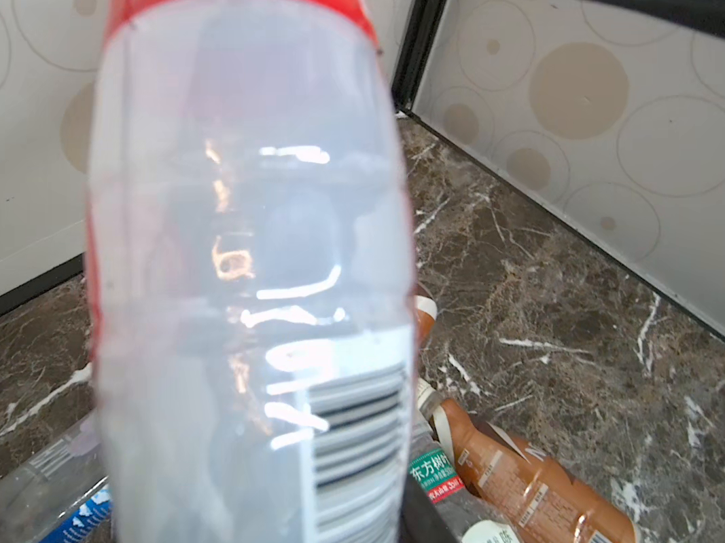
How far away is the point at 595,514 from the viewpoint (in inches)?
13.11

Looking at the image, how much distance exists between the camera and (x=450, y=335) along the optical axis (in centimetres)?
45.7

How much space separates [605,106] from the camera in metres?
0.55

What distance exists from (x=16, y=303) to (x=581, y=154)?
0.65m

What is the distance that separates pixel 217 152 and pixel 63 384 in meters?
0.39

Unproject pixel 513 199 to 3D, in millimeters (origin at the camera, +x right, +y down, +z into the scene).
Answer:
(173, -83, 581)

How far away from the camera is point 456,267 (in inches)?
19.88

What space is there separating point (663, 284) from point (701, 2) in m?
0.57

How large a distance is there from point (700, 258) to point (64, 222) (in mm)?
680

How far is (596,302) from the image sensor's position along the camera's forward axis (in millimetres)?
517

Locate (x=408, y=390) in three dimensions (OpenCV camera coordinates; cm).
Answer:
(0.6, 1.6, 7.0)

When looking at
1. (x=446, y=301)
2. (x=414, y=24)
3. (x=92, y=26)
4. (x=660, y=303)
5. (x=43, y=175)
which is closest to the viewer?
(x=92, y=26)

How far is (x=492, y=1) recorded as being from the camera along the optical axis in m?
0.57

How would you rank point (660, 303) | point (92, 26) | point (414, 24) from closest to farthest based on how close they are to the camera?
point (92, 26) → point (660, 303) → point (414, 24)

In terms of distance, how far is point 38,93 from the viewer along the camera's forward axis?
1.055 feet

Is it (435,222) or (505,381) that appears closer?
(505,381)

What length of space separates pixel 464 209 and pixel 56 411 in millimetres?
457

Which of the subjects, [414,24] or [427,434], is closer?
[427,434]

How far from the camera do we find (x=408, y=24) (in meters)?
0.63

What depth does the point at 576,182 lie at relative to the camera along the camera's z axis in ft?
2.02

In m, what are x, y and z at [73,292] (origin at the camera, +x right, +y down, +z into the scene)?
(-0.276, 0.019, 0.395)

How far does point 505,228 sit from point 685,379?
20.2 centimetres

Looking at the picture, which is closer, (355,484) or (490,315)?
(355,484)
